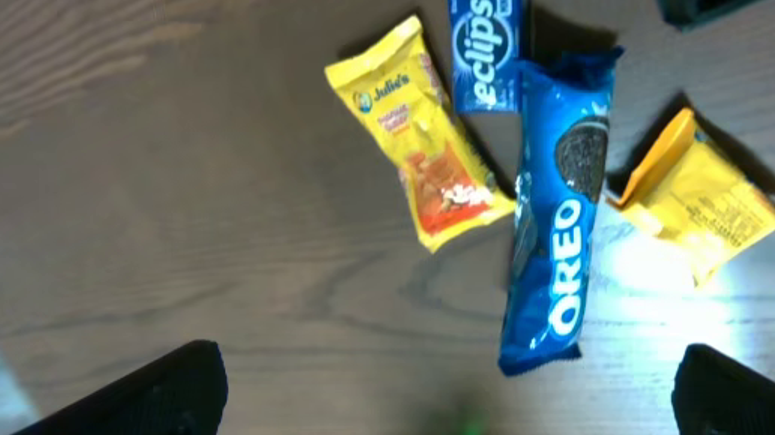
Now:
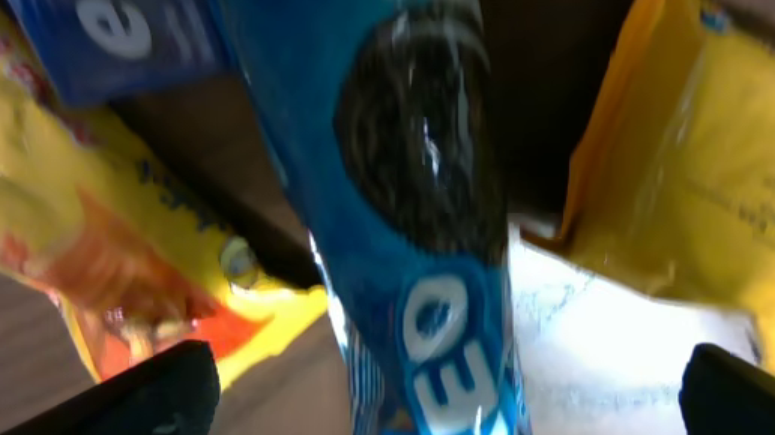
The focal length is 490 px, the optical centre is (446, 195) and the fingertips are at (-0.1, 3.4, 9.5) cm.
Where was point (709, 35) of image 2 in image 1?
[695, 141]
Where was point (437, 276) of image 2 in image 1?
[573, 200]
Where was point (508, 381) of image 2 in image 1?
[586, 248]
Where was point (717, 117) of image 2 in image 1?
[688, 172]
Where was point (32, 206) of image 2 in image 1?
[429, 142]
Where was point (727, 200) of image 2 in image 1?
[684, 202]
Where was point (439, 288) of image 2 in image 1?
[572, 204]
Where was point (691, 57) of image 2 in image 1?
[686, 148]
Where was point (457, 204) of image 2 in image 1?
[585, 178]
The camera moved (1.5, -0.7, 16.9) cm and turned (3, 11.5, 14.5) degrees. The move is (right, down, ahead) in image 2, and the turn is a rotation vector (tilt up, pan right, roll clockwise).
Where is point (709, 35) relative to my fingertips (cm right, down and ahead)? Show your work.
Same point in image 1: (695, 141)
Lens distortion: small
Without the rotation = (695, 141) rotated by (-3, -11.5, -14.5) degrees = (565, 126)
Shift in x = 565 - 709 = -144 px
Pixels from centre = 565 - 446 = 119 px
Depth = (focal length * move right - pixels from centre * move ahead) / shift = (490 * 1.5 - 119 * 16.9) / (-144) = (735 - 2011.1) / (-144) = -1276.1 / (-144) = 8.9 cm
Right of the camera = (x - centre x) * depth / focal length = (709 - 446) * 8.9 / 490 = 4.8 cm
Down from the camera = (y - centre y) * depth / focal length = (35 - 195) * 8.9 / 490 = -2.9 cm
Offset = (right, down, depth) - fingertips = (4.8, -2.9, 8.9) - (-0.1, 3.4, 9.5) = (4.9, -6.3, -0.6) cm
Between the fingers? no
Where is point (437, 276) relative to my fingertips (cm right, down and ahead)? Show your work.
Same point in image 1: (573, 200)
Lens distortion: small
Without the rotation = (573, 200) rotated by (-3, -11.5, -14.5) degrees = (473, 206)
Shift in y = 206 - 276 = -70 px
Pixels from centre = 206 - 195 = 11 px
Depth = (focal length * move down - pixels from centre * move ahead) / shift = (490 * (-0.7) - 11 * 16.9) / (-70) = (-343 - 185.9) / (-70) = -528.9 / (-70) = 7.6 cm
Right of the camera = (x - centre x) * depth / focal length = (437 - 446) * 7.6 / 490 = -0.1 cm
Down from the camera = (y - centre y) * depth / focal length = (276 - 195) * 7.6 / 490 = 1.3 cm
Offset = (right, down, depth) - fingertips = (-0.1, 1.3, 7.6) - (-0.1, 3.4, 9.5) = (0.0, -2.1, -1.9) cm
Between the fingers? no
